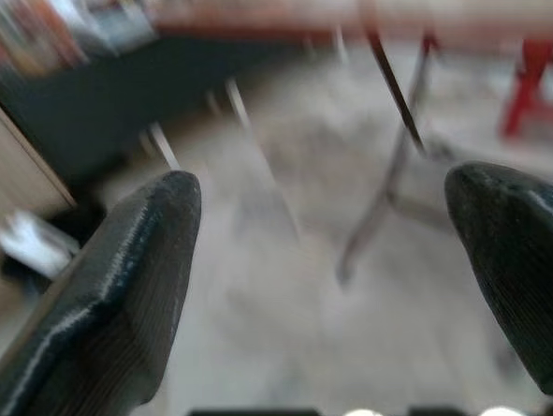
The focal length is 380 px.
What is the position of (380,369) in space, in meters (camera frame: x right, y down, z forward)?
(0.232, 0.361, 0.852)

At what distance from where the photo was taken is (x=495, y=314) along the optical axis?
0.084 m

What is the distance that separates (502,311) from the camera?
3.12 inches

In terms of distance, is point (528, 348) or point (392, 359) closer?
point (528, 348)

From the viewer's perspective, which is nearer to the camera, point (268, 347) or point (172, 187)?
point (172, 187)

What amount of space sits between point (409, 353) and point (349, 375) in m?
0.146

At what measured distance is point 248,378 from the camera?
35.21 inches

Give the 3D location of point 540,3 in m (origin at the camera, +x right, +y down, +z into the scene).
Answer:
(0.220, -0.171, 0.308)

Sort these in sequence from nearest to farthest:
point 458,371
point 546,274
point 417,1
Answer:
point 546,274 → point 417,1 → point 458,371

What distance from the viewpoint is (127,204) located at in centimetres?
7.4

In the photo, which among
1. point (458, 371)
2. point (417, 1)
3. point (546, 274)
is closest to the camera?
point (546, 274)

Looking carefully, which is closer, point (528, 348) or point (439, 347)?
point (528, 348)

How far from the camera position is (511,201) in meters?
0.072

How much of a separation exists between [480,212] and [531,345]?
28 mm

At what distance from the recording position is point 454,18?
1.084 feet

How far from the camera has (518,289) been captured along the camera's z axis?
0.072 m

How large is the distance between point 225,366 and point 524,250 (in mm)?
953

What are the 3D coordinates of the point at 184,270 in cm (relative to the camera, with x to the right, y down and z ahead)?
(-2.1, 1.4, 8.5)

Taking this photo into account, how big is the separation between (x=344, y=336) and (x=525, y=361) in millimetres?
895

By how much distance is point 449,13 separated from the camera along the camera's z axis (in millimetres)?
339

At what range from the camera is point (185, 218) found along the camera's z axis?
0.084 metres

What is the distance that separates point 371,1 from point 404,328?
735 mm

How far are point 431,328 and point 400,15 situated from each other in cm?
74.3
